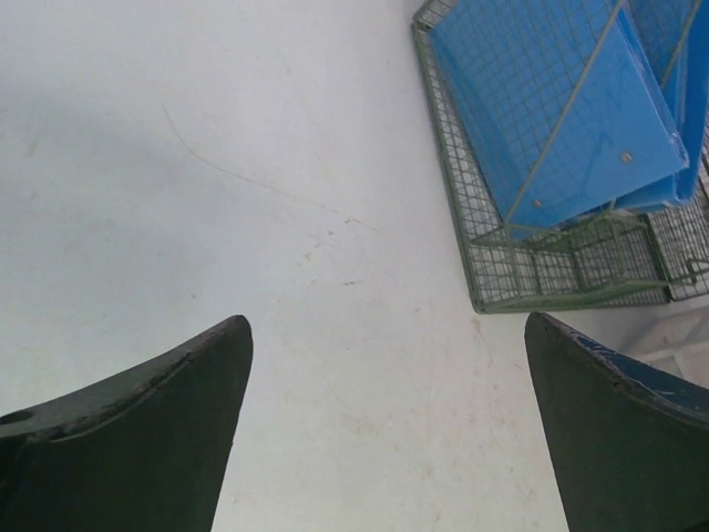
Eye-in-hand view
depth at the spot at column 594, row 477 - 95 millimetres
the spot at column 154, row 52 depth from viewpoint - 306 millimetres
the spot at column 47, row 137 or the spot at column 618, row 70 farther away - The spot at column 618, row 70
